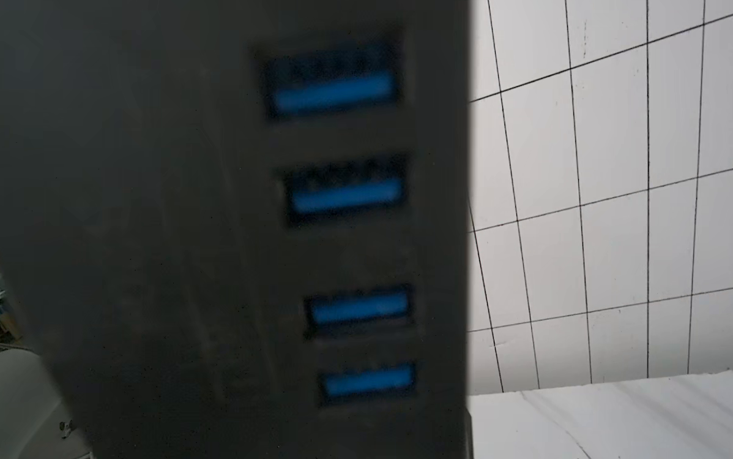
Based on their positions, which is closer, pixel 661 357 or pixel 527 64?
pixel 527 64

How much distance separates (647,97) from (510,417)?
43.9cm

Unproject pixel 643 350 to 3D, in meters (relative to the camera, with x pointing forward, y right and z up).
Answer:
(0.646, 0.428, -0.177)

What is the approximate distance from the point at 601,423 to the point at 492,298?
0.715 feet

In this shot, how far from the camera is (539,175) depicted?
1.930ft

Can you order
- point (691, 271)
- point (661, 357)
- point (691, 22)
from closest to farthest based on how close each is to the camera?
point (691, 22)
point (691, 271)
point (661, 357)

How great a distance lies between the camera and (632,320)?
24.98 inches

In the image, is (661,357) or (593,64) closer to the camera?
(593,64)

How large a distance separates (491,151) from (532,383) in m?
0.378

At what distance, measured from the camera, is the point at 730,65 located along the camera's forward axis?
51.9 cm

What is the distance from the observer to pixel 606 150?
56.7 cm

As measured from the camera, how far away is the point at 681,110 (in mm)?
540

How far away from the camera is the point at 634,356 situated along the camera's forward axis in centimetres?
65.1

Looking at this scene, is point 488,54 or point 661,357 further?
point 661,357

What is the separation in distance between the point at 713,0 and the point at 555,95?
0.168 meters

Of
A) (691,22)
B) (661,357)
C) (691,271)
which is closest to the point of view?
(691,22)

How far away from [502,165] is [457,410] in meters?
0.576

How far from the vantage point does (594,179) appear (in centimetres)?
58.0

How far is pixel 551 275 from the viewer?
24.83 inches

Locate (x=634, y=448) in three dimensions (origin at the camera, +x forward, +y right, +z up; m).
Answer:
(0.525, 0.346, -0.266)

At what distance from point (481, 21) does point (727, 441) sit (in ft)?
1.860

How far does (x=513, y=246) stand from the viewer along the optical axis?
0.626 m

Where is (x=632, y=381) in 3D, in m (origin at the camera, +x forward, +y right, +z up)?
(0.621, 0.399, -0.215)
